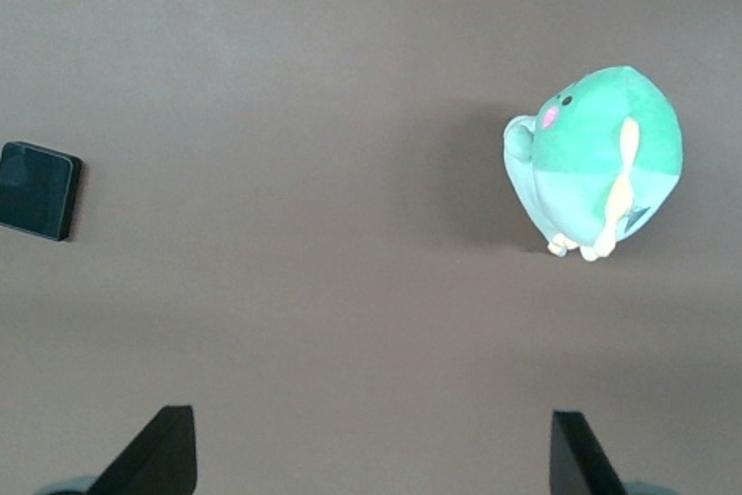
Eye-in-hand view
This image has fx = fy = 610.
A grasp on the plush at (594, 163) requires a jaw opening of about 10.8 centimeters.
